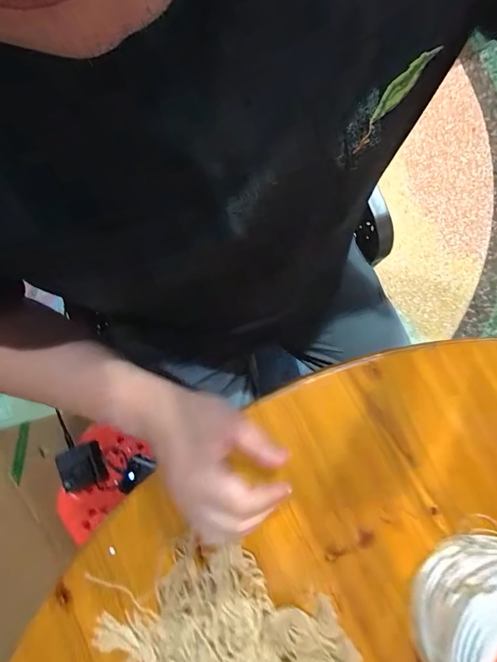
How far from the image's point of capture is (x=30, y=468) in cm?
75.6

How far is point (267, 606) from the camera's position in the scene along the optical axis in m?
0.37

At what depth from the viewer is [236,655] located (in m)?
0.35

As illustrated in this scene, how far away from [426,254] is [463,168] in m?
0.38

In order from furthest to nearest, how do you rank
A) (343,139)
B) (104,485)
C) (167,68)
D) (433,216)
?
(433,216)
(104,485)
(167,68)
(343,139)

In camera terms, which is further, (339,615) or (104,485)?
(104,485)

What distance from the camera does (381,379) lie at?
39.6 cm

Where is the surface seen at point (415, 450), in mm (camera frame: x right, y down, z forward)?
(200, 142, 389)

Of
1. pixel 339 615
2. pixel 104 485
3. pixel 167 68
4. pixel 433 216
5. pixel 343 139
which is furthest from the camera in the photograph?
pixel 433 216

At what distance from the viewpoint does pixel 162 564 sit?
38.7 centimetres

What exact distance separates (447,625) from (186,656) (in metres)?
0.26

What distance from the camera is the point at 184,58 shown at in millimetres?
306

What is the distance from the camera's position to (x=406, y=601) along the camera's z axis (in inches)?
14.55

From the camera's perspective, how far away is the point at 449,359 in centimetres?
39.3

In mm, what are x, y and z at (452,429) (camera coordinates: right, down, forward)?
(246, 117, 389)

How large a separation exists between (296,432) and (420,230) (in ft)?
3.59

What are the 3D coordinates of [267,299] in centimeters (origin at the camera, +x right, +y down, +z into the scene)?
(2.4, -4.0, 39.7)

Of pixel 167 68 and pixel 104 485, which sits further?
pixel 104 485

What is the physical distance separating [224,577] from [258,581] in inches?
1.56

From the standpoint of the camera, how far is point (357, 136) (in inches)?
8.59

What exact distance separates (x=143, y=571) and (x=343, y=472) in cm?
25.4

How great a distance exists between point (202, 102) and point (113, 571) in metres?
0.52

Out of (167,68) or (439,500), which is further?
(439,500)
